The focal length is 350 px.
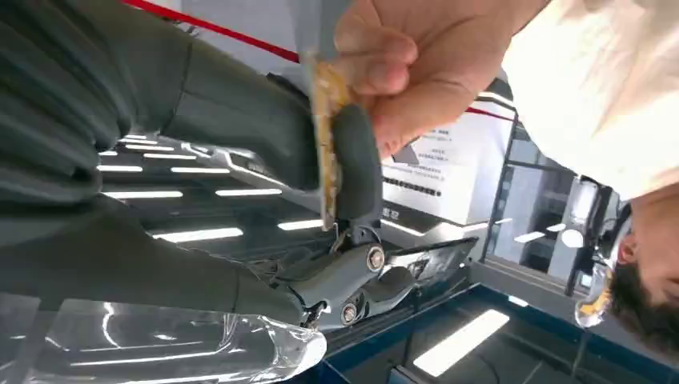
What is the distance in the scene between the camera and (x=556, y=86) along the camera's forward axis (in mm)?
520

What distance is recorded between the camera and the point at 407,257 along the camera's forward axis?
2.616 meters

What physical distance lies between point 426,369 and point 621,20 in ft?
7.674

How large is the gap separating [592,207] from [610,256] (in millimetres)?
208

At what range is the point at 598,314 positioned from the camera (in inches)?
55.29

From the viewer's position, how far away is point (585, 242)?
1.476m

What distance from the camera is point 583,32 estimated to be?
1.519 ft

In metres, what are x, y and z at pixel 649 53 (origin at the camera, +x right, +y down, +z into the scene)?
(0.400, -0.183, 0.444)

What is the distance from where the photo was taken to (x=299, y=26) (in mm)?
1128

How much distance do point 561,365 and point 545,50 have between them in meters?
3.509

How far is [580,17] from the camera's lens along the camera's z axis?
0.456 meters

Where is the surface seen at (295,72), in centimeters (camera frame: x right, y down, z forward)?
(-14.7, -40.0, 113.2)

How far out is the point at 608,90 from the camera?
1.585 ft

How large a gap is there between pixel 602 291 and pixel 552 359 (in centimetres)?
219.9

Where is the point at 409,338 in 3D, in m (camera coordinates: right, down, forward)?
(0.645, 1.343, 3.208)

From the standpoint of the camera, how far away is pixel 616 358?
115.60 inches

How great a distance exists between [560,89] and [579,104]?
0.036 metres

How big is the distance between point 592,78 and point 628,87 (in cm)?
4.5
